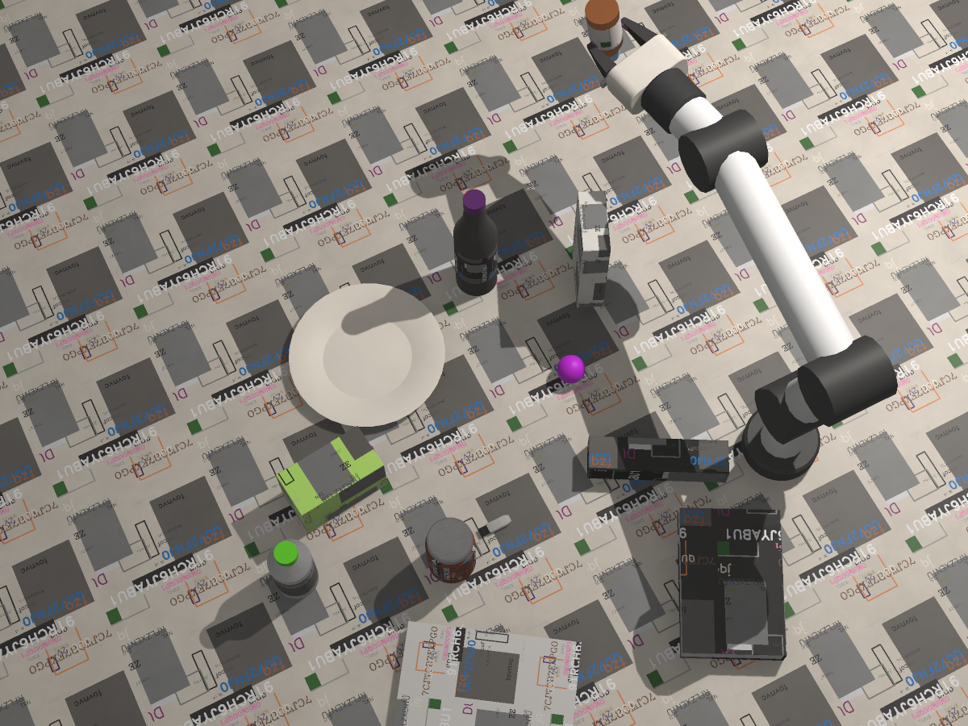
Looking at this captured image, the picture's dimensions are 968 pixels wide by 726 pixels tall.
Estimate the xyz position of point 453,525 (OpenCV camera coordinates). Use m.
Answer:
(-0.039, 0.208, 1.998)

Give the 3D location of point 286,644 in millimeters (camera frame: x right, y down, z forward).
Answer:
(-258, 369, 2042)

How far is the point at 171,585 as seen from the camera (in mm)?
2075

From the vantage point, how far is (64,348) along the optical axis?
2.211 m

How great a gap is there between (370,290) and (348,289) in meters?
0.032

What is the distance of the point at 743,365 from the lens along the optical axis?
2.191 m

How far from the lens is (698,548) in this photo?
2056 millimetres

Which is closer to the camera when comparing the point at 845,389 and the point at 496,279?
the point at 845,389

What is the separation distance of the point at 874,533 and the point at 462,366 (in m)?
0.606

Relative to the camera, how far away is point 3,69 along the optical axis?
2.395m

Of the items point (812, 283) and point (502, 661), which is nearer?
point (812, 283)

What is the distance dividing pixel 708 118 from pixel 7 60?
1119 mm

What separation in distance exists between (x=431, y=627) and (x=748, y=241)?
2.106 ft

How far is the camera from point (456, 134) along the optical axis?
2343 millimetres

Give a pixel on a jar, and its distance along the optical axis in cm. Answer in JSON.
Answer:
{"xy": [450, 550], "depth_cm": 198.5}

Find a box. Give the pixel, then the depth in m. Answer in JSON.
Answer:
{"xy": [332, 478], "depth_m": 2.048}

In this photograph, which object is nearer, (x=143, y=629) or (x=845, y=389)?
(x=845, y=389)

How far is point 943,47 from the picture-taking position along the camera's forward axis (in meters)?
2.396

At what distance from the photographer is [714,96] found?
2.365 m
